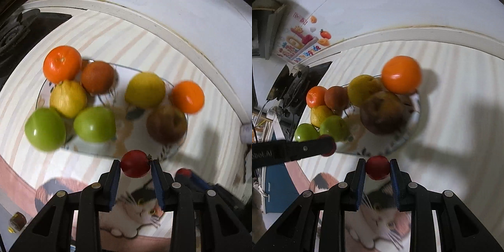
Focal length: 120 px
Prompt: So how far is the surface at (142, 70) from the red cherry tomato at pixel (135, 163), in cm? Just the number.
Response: 20.0

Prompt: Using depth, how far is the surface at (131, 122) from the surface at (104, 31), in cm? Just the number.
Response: 24.6

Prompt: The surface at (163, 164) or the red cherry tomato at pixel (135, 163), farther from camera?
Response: surface at (163, 164)

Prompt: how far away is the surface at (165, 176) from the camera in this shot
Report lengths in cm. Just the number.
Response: 8.5

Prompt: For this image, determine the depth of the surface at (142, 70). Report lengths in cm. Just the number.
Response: 23.5

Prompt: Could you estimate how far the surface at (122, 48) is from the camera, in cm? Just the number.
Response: 23.3

